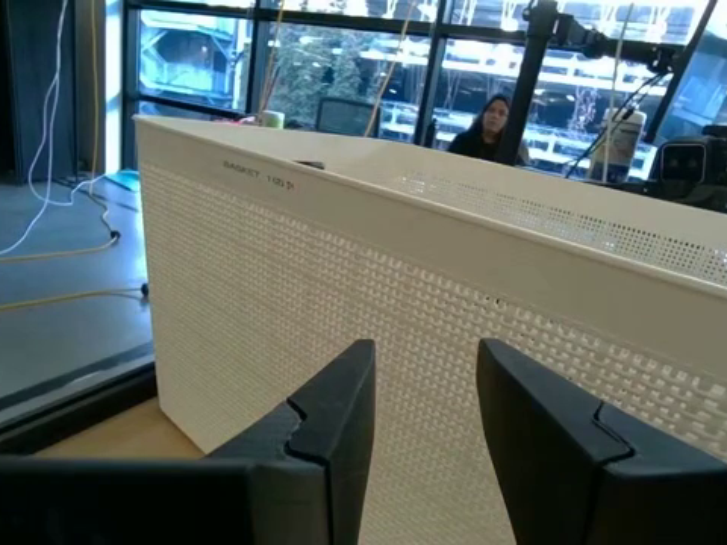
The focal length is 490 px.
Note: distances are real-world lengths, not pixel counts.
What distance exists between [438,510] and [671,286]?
12.6 centimetres

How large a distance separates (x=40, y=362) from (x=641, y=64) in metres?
2.164

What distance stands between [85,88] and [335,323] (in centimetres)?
454.3

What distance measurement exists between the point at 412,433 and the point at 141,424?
0.817 ft

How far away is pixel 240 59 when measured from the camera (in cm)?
405.8

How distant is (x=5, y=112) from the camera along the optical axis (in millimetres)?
3635

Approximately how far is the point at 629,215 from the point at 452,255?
29.0 cm

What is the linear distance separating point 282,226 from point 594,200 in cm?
29.8

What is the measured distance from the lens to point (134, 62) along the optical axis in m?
4.565

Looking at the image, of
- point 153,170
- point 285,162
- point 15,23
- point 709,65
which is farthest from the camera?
point 15,23

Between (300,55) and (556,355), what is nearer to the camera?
(556,355)

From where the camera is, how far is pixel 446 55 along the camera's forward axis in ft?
11.056

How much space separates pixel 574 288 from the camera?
5.65 inches

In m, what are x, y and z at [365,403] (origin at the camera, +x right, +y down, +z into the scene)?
(0.000, 0.022, 0.084)

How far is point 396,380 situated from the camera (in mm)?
199

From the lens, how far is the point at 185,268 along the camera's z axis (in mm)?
287

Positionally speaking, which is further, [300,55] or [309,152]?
[300,55]

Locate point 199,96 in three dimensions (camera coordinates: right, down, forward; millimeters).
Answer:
(-1443, -1547, 4311)

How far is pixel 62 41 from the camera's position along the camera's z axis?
12.146ft

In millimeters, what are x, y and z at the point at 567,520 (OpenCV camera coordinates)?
(27, 33, 65)

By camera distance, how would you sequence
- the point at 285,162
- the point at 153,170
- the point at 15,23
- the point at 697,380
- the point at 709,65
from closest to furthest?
the point at 697,380 < the point at 285,162 < the point at 153,170 < the point at 709,65 < the point at 15,23

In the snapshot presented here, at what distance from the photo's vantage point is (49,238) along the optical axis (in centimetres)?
296.5

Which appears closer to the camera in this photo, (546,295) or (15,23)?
(546,295)
